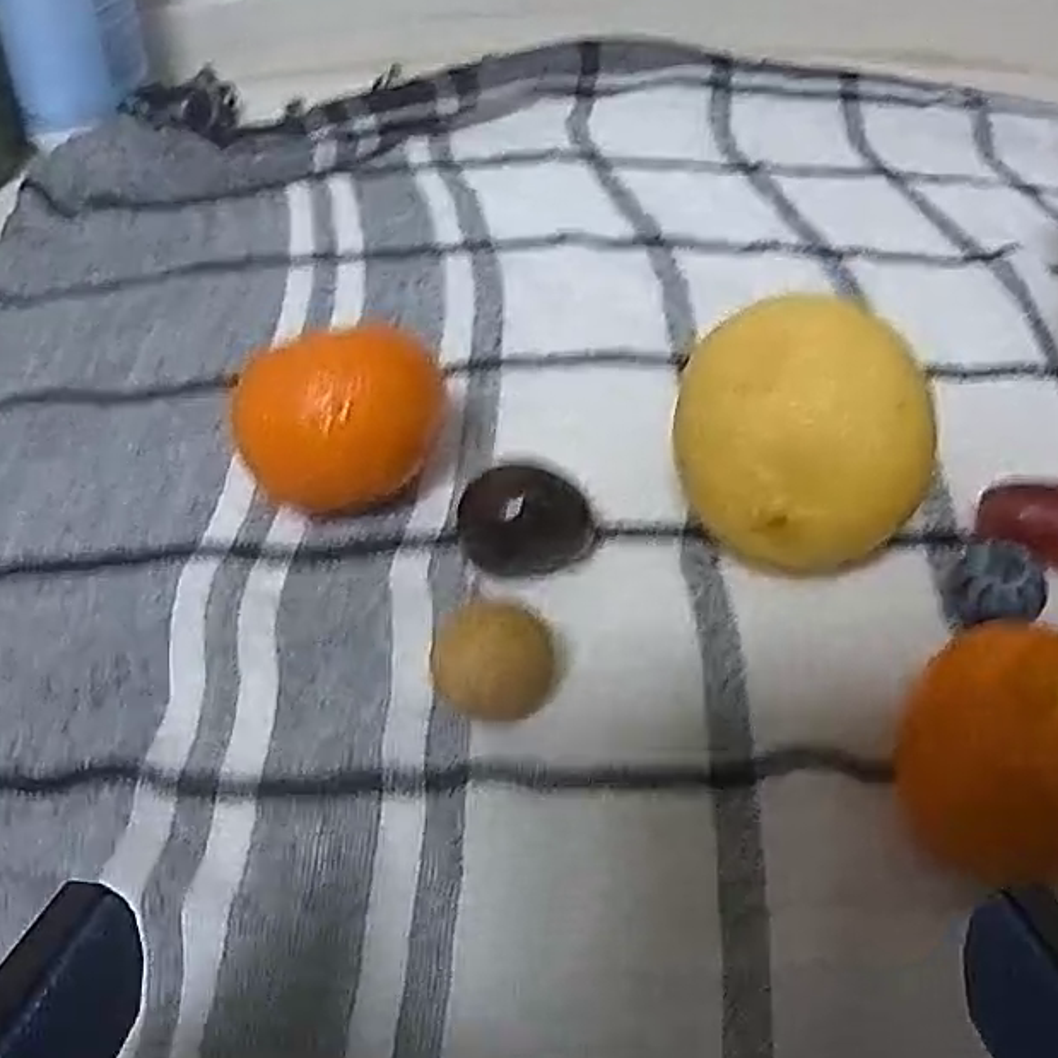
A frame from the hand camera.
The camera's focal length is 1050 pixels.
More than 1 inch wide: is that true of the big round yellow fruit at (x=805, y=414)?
yes

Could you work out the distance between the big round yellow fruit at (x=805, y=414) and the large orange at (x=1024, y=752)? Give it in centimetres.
7.5 centimetres

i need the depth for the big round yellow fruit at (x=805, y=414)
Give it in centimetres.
19.1 centimetres

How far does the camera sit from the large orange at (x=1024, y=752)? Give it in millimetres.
156 millimetres

